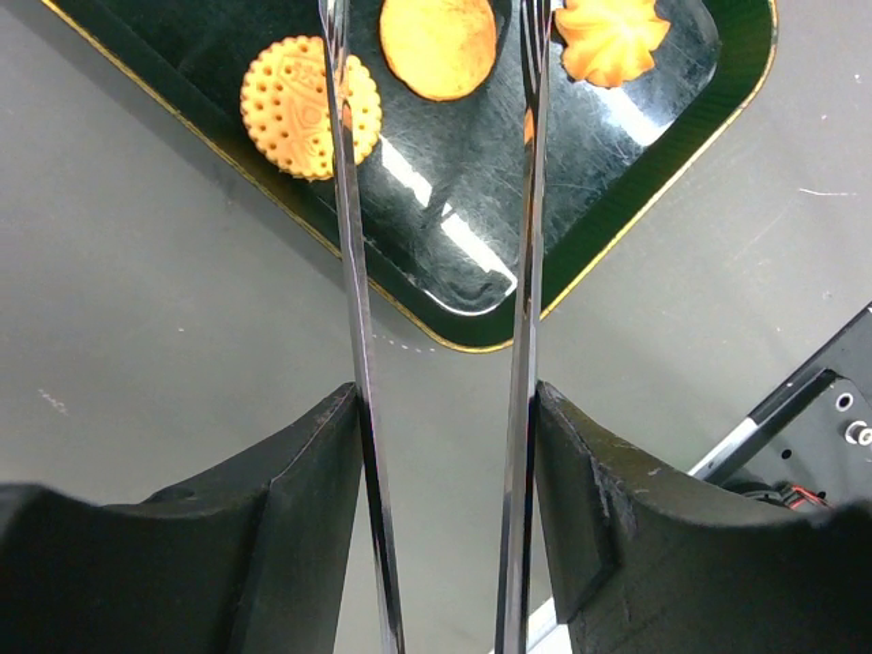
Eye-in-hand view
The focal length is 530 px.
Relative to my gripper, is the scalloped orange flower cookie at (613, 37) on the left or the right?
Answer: right
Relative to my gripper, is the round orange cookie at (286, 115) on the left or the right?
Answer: left
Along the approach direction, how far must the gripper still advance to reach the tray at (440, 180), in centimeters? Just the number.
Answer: 10.1
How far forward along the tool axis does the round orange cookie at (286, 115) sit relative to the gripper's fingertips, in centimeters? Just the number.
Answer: 9.4
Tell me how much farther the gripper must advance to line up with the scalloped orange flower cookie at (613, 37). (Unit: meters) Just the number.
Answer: 0.134
